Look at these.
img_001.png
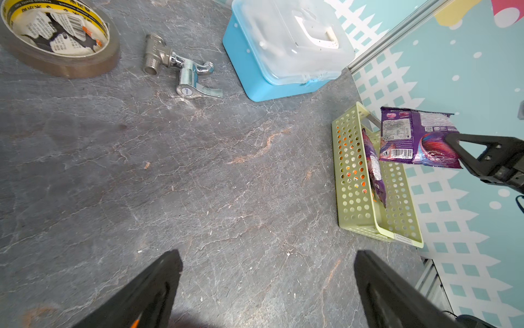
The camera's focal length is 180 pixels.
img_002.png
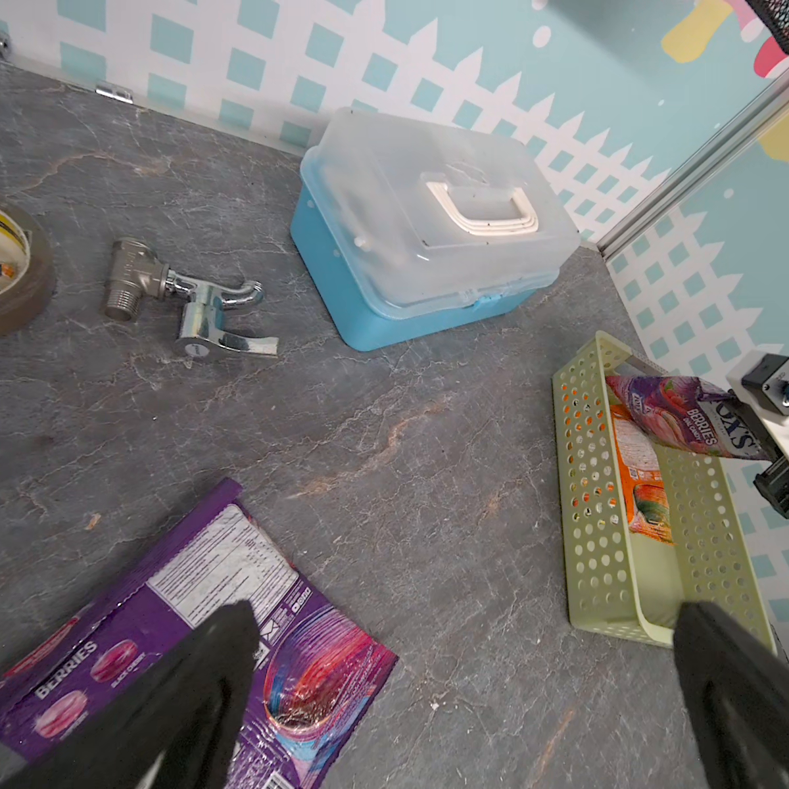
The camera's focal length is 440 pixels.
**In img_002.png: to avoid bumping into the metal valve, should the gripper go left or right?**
right

